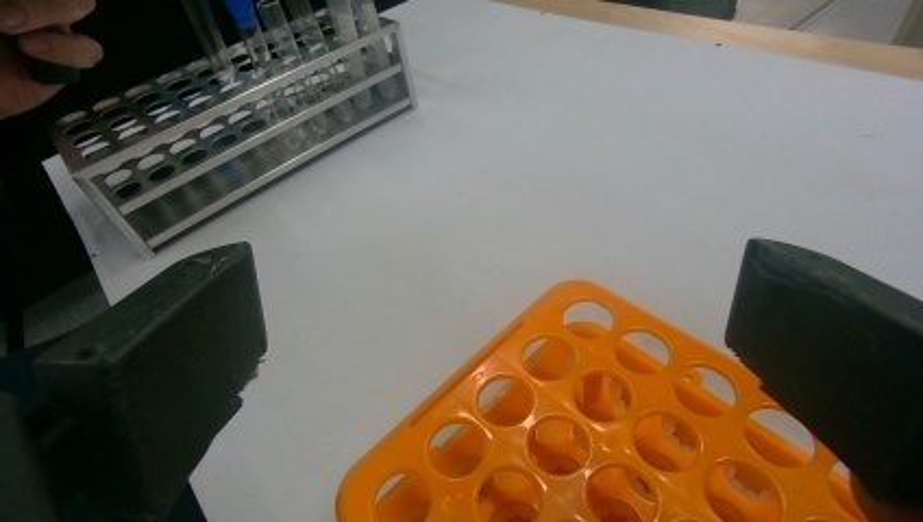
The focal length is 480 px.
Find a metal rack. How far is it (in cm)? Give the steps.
Pixel: (140, 168)
Endpoints: (90, 195), (398, 28)
Span in pixels = sqrt((398 - 90)**2 + (195 - 28)**2) = 350 px
Real span ~ 23.9 cm
Distance = focal length * real span / span in pixels = 480 * 23.9 / 350 = 32.8 cm
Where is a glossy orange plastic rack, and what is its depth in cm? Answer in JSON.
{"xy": [601, 420], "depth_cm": 15.1}
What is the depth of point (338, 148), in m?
0.384
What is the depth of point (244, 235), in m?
0.322
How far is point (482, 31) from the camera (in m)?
0.514
